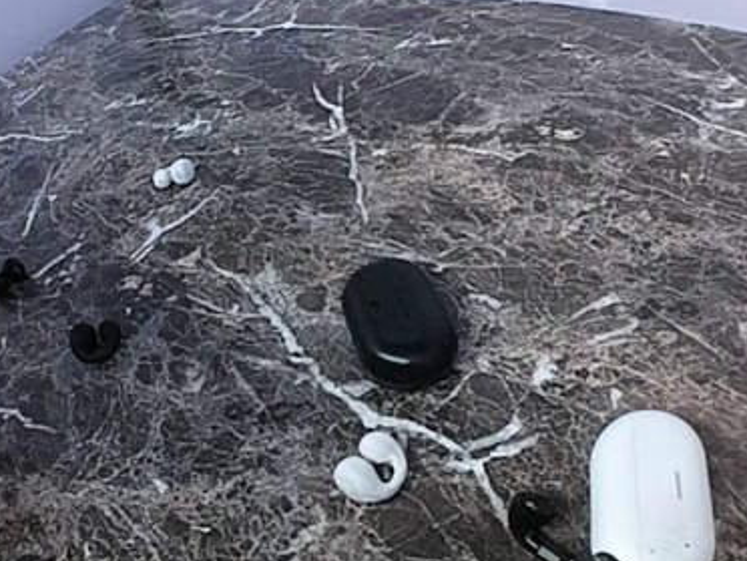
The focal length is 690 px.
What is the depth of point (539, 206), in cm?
32.8
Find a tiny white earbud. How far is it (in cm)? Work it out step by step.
Pixel: (358, 479)
Edge pixels: (359, 456), (396, 493)
Apparent size = √((396 - 359)² + (493 - 456)²) = 52 px
True size ≈ 1.9 cm
Distance = focal length × true size / apparent size = 690 × 1.9 / 52 = 25.2 cm
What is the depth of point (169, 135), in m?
0.489
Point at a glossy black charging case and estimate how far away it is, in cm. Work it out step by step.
Pixel: (394, 310)
Edge pixels: (353, 342), (445, 306)
Apparent size = √((445 - 353)² + (342 - 306)²) = 99 px
True size ≈ 3.9 cm
Distance = focal length × true size / apparent size = 690 × 3.9 / 99 = 27.2 cm
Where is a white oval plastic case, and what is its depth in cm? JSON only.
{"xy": [647, 469], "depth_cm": 19.0}
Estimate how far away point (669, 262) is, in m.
0.276
